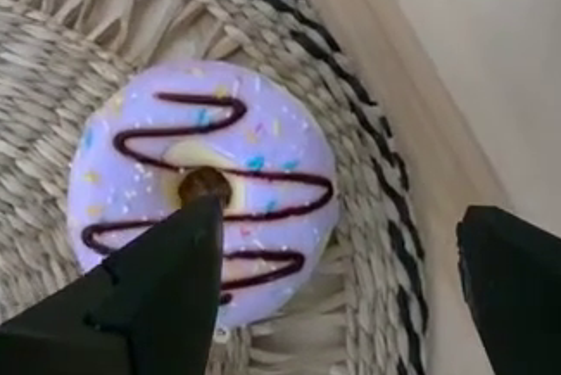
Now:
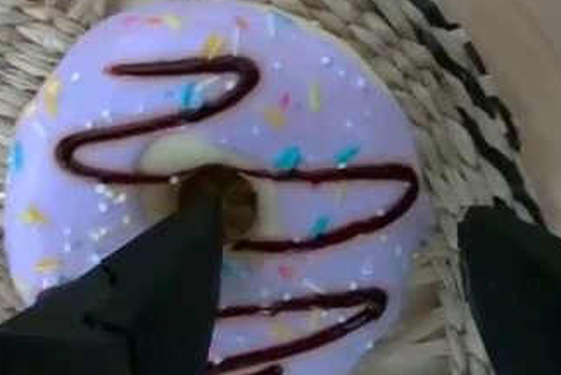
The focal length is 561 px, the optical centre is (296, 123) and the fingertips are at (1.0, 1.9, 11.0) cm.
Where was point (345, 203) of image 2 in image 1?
[286, 195]
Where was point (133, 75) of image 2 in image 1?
[170, 100]
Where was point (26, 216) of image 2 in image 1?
[86, 177]
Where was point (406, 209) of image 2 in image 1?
[323, 205]
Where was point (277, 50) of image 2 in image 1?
[258, 99]
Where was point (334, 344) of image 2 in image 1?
[267, 285]
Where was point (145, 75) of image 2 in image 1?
[177, 101]
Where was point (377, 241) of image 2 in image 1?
[301, 222]
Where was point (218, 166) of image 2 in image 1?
[210, 168]
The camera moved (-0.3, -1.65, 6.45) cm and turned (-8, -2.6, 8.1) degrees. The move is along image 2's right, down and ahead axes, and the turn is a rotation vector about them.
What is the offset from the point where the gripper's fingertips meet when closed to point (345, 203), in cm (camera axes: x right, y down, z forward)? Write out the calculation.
Same point in image 1: (286, 195)
Lens distortion: small
Without the rotation = (286, 195) rotated by (8, 2.6, -8.1) degrees = (316, 115)
Disparity in y = 115 - 203 = -88 px
Pixels from centre = 115 - 123 = -8 px
Depth = (focal length × move down - pixels from centre × move ahead) / disparity = (561 × (-1.65) - (-8) × 6.45) / (-88) = (-925.65 - (-51.6)) / (-88) = -874.05 / (-88) = 9.9 cm
Right of the camera = (x - centre x) × depth / focal length = (345 - 296) × 9.9 / 561 = 0.9 cm
Down from the camera = (y - centre y) × depth / focal length = (203 - 123) × 9.9 / 561 = 1.4 cm
Offset = (right, down, depth) - fingertips = (0.9, 1.4, 9.9) - (1.0, 1.9, 11.0) = (-0.1, -0.5, -1.1) cm
Would closing now pinch that exact spot? yes
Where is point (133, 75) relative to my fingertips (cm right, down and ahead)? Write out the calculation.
Same point in image 1: (170, 100)
Lens distortion: small
Without the rotation = (170, 100) rotated by (8, 2.6, -8.1) degrees = (187, 38)
Disparity in x = 187 - 133 = 54 px
Pixels from centre = 187 - 296 = -109 px
Depth = (focal length × move right - pixels from centre × move ahead) / disparity = (561 × (-0.3) - (-109) × 6.45) / 54 = (-168.3 - (-703.05)) / 54 = 534.75 / 54 = 9.9 cm
Right of the camera = (x - centre x) × depth / focal length = (133 - 296) × 9.9 / 561 = -2.9 cm
Down from the camera = (y - centre y) × depth / focal length = (75 - 123) × 9.9 / 561 = -0.8 cm
Offset = (right, down, depth) - fingertips = (-2.9, -0.8, 9.9) - (1.0, 1.9, 11.0) = (-3.9, -2.7, -1.1) cm
Would closing now pinch that exact spot? no
